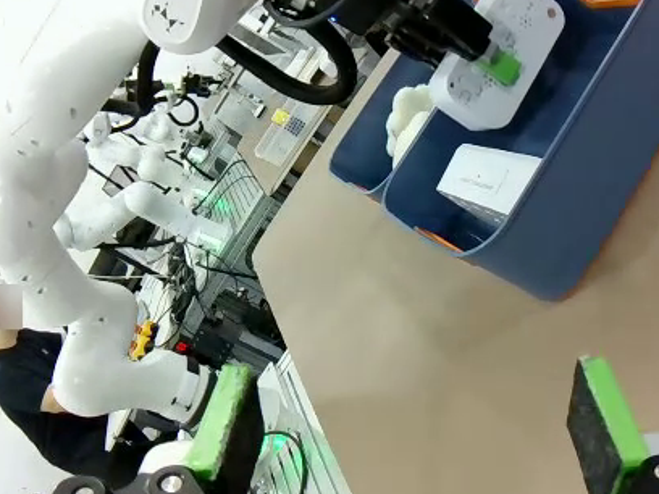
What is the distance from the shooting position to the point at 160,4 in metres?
0.423

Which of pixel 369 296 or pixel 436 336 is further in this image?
pixel 369 296

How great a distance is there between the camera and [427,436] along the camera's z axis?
0.461 meters

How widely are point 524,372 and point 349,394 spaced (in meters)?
0.230

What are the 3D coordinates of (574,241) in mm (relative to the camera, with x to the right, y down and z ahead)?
(168, -3, 380)

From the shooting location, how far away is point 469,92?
0.453 metres

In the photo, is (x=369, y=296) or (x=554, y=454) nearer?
(x=554, y=454)

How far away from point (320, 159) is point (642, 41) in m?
0.783

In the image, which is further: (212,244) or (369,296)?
(212,244)

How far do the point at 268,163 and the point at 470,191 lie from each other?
1.656m

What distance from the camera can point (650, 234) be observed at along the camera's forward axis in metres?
0.367

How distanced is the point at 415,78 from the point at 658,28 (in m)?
0.395

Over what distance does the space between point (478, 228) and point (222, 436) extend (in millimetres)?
450

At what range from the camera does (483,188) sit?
42.5cm

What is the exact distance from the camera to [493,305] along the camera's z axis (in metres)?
0.477

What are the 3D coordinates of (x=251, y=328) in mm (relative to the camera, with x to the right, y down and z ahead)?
(-353, 364, 2593)

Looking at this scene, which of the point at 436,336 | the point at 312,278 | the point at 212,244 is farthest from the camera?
the point at 212,244

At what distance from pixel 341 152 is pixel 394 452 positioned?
377mm

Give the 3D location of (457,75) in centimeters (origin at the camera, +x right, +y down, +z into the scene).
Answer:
(10.1, -13.7, 44.4)

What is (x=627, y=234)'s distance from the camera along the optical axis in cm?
38.4

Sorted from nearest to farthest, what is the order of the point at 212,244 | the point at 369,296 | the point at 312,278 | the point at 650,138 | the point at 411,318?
the point at 650,138 → the point at 411,318 → the point at 369,296 → the point at 312,278 → the point at 212,244

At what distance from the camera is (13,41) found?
166.52 inches

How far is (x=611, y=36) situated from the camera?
0.493 metres
